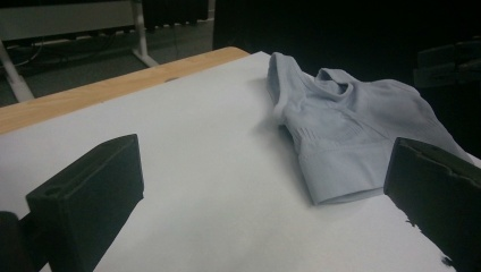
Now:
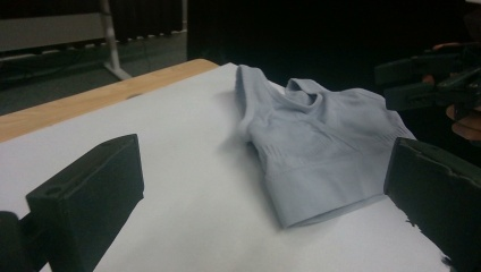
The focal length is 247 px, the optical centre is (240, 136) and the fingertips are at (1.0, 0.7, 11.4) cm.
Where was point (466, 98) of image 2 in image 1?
out of view
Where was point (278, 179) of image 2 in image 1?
[311, 159]
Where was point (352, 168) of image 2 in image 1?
[381, 154]
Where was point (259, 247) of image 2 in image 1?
[289, 221]
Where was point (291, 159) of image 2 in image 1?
[324, 141]
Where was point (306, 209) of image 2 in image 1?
[337, 187]
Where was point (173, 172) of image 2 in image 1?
[210, 149]
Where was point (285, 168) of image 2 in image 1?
[318, 149]
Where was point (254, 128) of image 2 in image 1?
[289, 112]
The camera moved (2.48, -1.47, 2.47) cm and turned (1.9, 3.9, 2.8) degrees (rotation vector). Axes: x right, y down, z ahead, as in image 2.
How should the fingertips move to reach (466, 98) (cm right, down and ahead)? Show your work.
In image 1: out of view, so can't triangulate
Depth ≈ 21.8 cm
Right of the camera ≈ 20.2 cm
Down from the camera ≈ -3.5 cm
Offset = (right, down, depth) − fingertips = (20.2, -3.5, 21.8) − (1.0, 0.7, 11.4) = (19.2, -4.2, 10.4) cm
Between the fingers? no
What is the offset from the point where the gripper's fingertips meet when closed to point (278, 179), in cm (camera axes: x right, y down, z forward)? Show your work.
In image 1: (311, 159)
Lens distortion: small
Without the rotation = (311, 159) rotated by (-1.9, -3.9, -2.8) degrees = (295, 164)
Shift in x = 295 − 278 = 17 px
Pixels from centre = 295 − 240 = 55 px
Depth = (focal length × move right − pixels from centre × move ahead) / shift = (247 × 2.48 − 55 × 2.47) / 17 = (612.56 − 135.85) / 17 = 476.71 / 17 = 28.0 cm
Right of the camera = (x − centre x) × depth / focal length = (278 − 240) × 28.0 / 247 = 4.3 cm
Down from the camera = (y − centre y) × depth / focal length = (179 − 136) × 28.0 / 247 = 4.9 cm
Offset = (right, down, depth) − fingertips = (4.3, 4.9, 28.0) − (1.0, 0.7, 11.4) = (3.3, 4.2, 16.6) cm
Between the fingers? no
